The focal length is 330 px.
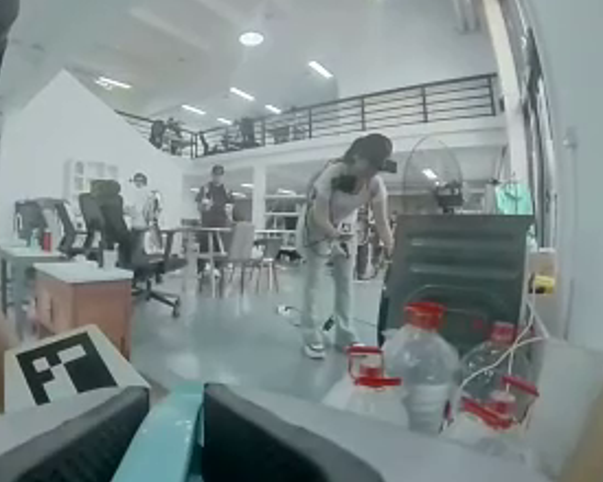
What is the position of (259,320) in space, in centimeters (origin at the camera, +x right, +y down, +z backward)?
(-35.2, 72.4, -299.6)

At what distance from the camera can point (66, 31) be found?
1972 mm

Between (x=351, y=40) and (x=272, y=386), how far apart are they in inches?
231.65

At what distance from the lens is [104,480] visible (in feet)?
0.21

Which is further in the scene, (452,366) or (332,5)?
(332,5)

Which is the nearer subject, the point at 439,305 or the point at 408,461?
the point at 408,461

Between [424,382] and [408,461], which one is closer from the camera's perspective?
[408,461]

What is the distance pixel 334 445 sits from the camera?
7.1 centimetres

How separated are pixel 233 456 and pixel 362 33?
6695mm

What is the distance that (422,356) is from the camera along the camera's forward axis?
44.27 inches

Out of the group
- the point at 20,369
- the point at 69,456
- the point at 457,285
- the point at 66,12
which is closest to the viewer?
the point at 69,456

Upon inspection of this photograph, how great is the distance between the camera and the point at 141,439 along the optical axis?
0.08 meters

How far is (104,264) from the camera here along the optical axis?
5.921ft

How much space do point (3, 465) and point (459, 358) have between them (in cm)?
133.0

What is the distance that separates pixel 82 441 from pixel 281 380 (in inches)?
81.49

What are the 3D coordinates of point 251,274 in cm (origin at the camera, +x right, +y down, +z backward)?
(-58.8, 41.2, -400.3)

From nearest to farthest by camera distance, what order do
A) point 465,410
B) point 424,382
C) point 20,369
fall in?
point 20,369 < point 465,410 < point 424,382

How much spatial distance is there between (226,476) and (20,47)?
363.8cm

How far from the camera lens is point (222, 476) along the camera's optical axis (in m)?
0.09

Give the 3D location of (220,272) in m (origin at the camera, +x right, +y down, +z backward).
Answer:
(-0.882, 0.363, -3.644)

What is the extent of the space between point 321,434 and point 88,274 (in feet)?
6.53

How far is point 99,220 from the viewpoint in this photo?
2.49 m

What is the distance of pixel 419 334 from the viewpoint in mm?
1164
